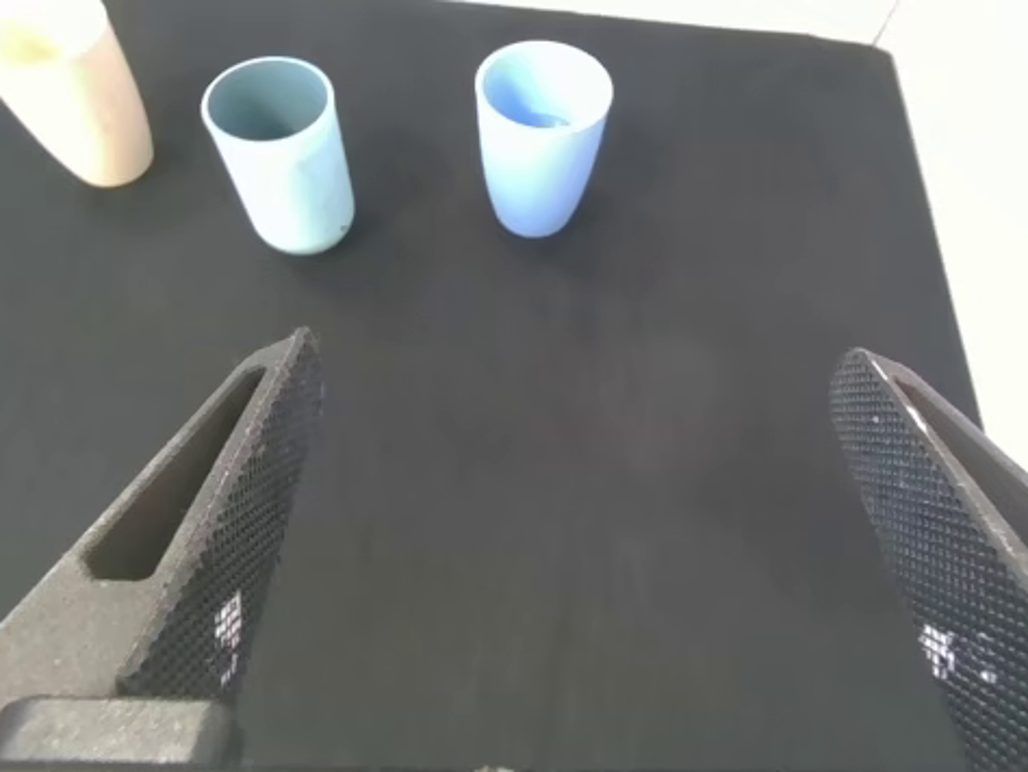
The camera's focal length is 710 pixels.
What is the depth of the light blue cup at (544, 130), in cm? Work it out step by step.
Real span ~ 11.5 cm
Edges: (544, 42), (544, 235)
Apparent span = 235 - 42 = 193 px
Distance = focal length * real span / apparent span = 710 * 11.5 / 193 = 42.3 cm
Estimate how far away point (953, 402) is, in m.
0.432
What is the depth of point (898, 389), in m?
0.109
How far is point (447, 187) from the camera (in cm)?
49.7
